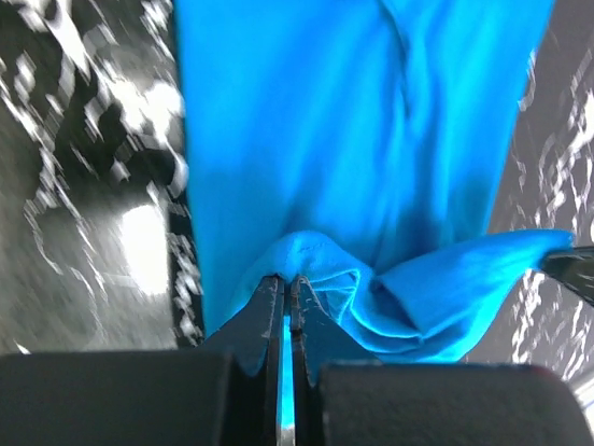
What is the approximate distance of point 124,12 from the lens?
143 mm

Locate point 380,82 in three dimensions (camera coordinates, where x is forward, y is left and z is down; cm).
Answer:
(20.6, -4.1, -6.9)

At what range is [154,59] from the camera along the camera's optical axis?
0.153 m

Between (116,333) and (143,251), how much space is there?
42mm

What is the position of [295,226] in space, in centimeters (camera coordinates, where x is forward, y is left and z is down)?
(20.6, 0.1, 0.2)

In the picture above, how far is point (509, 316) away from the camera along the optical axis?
15.00 inches

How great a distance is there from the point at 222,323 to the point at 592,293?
0.210 m

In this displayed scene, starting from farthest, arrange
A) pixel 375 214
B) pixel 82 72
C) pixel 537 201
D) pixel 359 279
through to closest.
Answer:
1. pixel 537 201
2. pixel 375 214
3. pixel 359 279
4. pixel 82 72

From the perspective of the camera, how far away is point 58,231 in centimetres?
15.9

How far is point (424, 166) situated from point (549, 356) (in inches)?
14.59

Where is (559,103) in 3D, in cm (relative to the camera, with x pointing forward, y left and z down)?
(29.0, -18.2, -8.2)

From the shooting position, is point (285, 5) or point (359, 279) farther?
point (359, 279)

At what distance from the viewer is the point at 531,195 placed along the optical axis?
1.044 feet

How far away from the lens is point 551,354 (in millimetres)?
475

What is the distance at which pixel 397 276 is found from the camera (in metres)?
0.217

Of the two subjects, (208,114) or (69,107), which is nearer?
(69,107)

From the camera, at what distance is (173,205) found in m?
0.179

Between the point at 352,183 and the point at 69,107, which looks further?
the point at 352,183

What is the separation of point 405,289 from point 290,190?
77 mm

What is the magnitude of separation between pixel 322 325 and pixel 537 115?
0.261m

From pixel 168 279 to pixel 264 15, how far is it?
0.120 meters

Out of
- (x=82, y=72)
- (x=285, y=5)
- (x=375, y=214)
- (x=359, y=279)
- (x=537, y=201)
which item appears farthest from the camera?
(x=537, y=201)

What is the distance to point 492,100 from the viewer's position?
0.248 m
